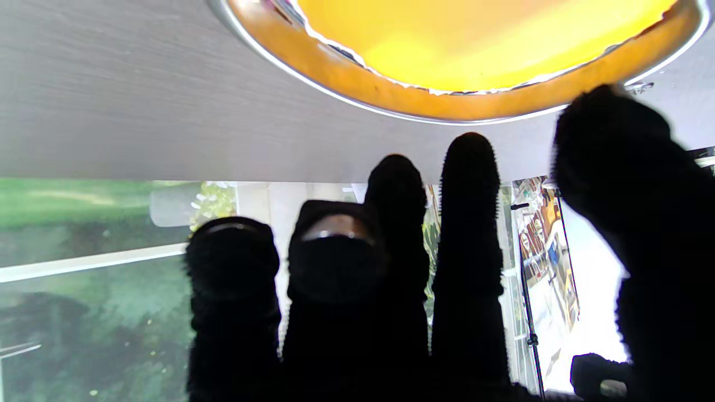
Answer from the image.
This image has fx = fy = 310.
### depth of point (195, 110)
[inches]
6.7 inches.

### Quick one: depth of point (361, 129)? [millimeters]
245 millimeters.

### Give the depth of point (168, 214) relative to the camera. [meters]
0.350 meters.

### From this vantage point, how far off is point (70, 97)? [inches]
5.5 inches.

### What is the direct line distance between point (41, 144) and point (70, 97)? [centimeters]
9.0 centimeters.

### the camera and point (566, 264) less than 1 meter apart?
No.

